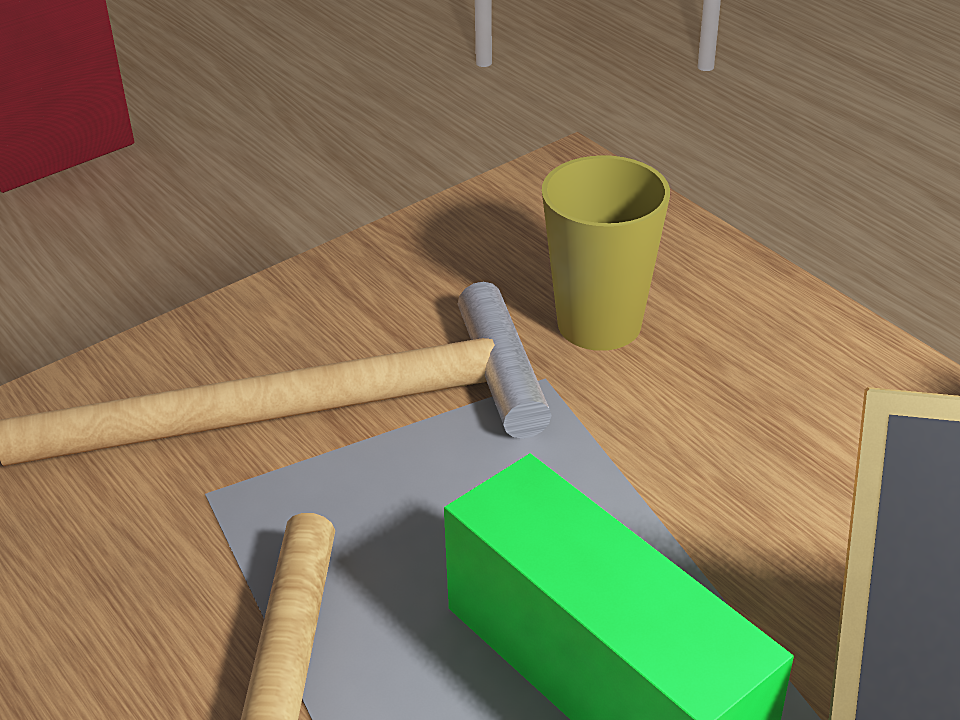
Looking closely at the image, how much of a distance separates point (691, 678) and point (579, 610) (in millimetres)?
55

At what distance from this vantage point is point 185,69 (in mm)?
2431

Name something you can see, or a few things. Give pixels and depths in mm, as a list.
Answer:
- hammer (303, 392): 773 mm

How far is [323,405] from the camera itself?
0.779 m

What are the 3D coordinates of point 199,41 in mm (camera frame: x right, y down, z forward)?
(-500, -568, 2509)

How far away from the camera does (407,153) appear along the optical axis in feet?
7.250

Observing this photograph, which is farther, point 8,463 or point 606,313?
point 606,313

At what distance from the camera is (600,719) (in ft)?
1.993

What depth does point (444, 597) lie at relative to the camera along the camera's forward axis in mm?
686

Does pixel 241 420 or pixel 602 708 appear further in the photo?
pixel 241 420

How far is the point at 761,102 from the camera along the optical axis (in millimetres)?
2311

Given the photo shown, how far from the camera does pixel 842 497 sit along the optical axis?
2.410ft

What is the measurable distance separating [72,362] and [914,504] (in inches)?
19.80

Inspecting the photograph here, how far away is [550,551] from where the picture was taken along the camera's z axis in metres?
0.613

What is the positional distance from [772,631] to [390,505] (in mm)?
204

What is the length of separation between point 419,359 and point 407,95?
1627mm

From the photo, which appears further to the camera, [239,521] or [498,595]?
[239,521]

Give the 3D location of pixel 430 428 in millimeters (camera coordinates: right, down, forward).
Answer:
(-27, 38, 779)
